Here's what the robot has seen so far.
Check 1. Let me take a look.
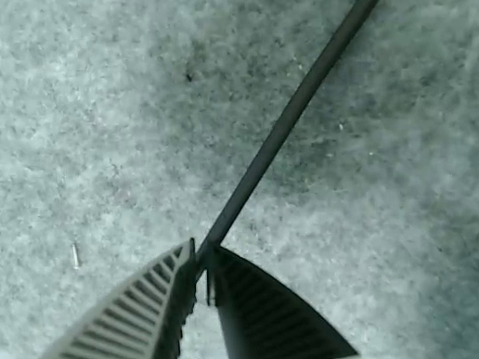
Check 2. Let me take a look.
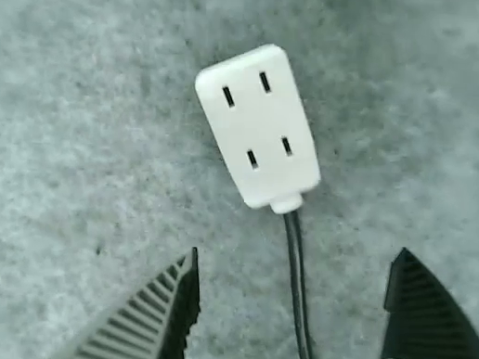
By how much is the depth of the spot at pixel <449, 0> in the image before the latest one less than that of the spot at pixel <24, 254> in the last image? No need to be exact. 0.04 metres.
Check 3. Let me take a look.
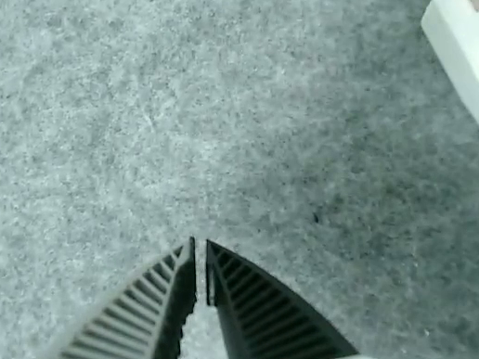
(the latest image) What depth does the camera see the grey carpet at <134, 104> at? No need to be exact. About 0.14 metres.
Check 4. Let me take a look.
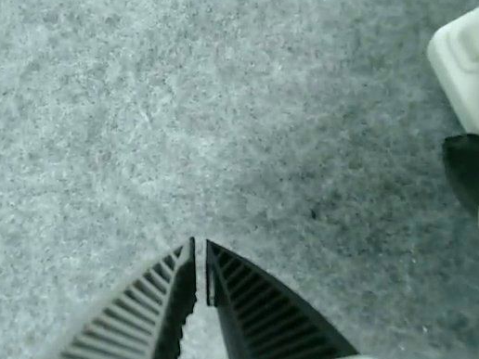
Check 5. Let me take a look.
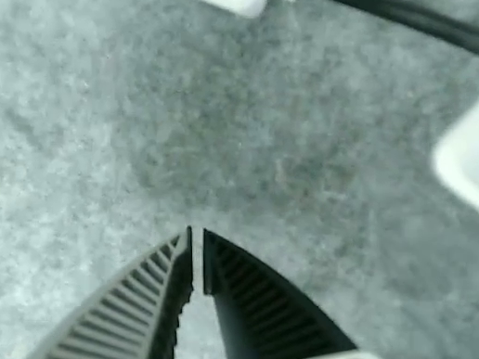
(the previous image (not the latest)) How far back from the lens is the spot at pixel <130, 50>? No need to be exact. About 0.14 metres.
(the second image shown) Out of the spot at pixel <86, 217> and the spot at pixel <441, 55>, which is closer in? The spot at pixel <441, 55>.
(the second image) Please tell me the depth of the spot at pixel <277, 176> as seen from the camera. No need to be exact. About 0.13 metres.
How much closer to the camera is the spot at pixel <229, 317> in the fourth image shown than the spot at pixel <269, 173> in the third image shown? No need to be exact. 0.03 metres.
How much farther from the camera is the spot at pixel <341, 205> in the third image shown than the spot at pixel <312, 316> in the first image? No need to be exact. 0.03 metres.
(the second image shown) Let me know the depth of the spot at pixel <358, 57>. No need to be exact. About 0.12 metres.
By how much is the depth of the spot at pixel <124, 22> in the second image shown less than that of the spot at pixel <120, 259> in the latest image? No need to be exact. 0.03 metres.
